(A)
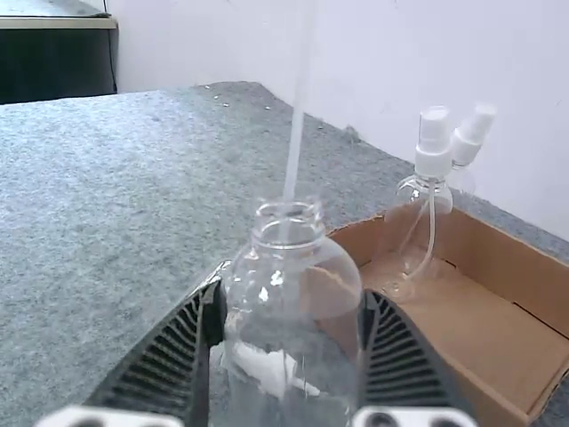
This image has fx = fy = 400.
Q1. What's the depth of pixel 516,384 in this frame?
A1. 0.265 metres

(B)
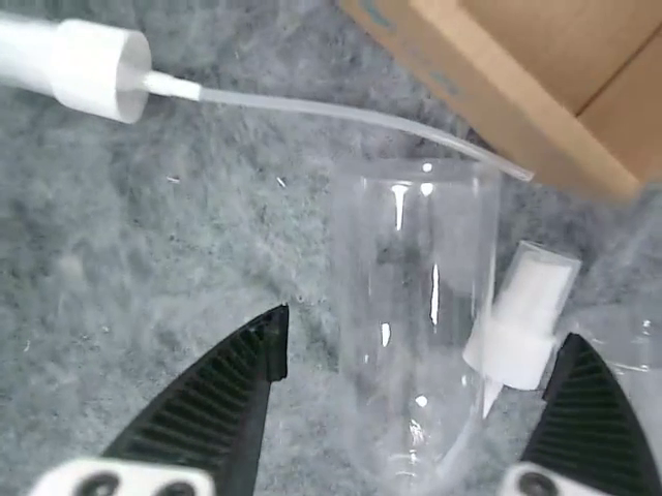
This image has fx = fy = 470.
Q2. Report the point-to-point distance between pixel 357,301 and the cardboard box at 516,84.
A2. 0.089 metres

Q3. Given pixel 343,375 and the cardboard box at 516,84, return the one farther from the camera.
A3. Pixel 343,375

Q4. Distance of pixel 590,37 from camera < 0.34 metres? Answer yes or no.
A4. Yes

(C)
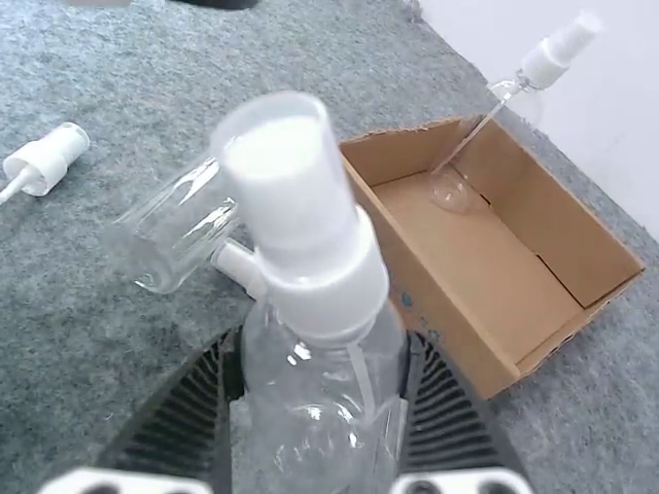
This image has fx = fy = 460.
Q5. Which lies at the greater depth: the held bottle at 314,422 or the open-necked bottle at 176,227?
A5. The open-necked bottle

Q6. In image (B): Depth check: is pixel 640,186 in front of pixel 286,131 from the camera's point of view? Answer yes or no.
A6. Yes

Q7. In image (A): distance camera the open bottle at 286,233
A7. 0.115 metres

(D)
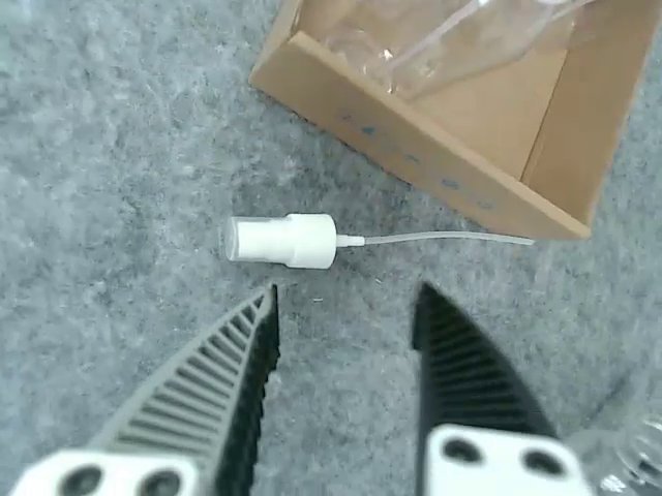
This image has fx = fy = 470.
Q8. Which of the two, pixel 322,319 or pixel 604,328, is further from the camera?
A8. Pixel 604,328

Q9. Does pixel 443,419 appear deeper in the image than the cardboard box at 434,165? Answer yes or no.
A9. No

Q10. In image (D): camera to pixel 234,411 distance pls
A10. 0.090 metres

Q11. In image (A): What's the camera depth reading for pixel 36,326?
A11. 0.257 metres

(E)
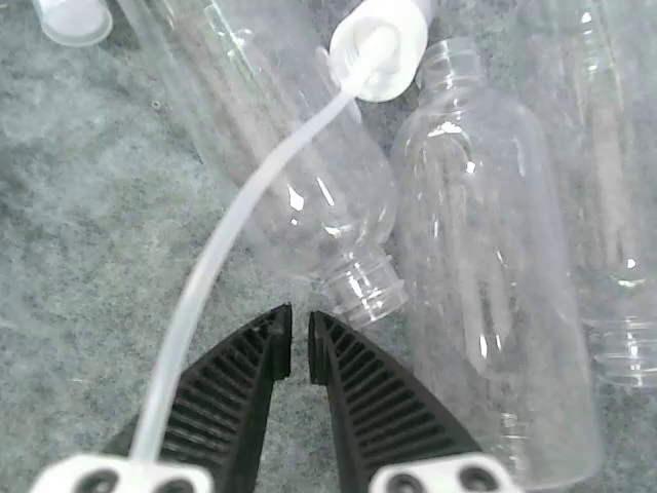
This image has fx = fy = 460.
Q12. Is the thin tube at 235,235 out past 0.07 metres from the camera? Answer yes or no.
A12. Yes

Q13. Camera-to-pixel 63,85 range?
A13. 0.143 metres

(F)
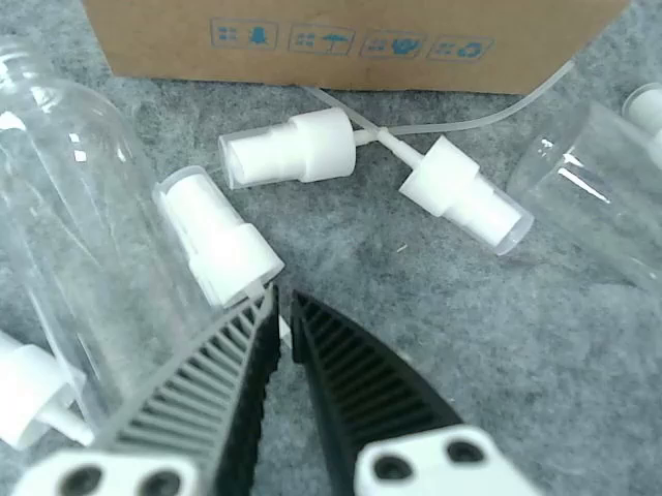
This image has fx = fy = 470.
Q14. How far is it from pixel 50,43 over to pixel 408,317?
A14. 0.144 metres

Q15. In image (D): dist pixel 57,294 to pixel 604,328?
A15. 0.264 metres

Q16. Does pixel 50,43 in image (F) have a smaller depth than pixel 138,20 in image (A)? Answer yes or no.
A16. Yes

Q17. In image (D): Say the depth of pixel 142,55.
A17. 0.172 metres

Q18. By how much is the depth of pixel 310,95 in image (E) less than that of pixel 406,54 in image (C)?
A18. 0.326 metres

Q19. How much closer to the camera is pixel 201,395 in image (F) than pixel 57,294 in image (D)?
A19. 0.075 metres

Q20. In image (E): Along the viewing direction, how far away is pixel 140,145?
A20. 0.144 metres

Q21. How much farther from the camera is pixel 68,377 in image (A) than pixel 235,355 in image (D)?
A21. 0.128 metres

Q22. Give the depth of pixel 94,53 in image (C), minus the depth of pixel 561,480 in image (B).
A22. 0.250 metres

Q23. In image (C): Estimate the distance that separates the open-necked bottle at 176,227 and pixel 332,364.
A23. 0.180 metres

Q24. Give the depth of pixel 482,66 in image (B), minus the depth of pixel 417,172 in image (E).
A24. -0.071 metres

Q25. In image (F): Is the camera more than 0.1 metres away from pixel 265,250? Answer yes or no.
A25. Yes

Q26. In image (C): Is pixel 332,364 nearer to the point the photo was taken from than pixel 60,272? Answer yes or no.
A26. Yes

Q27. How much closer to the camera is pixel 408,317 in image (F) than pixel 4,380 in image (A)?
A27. 0.079 metres

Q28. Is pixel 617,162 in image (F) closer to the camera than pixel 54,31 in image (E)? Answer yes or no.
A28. No

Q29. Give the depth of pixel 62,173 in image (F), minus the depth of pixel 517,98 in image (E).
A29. -0.022 metres

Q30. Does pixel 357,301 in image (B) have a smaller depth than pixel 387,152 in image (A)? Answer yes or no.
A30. Yes

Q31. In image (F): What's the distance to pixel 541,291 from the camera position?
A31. 0.154 metres

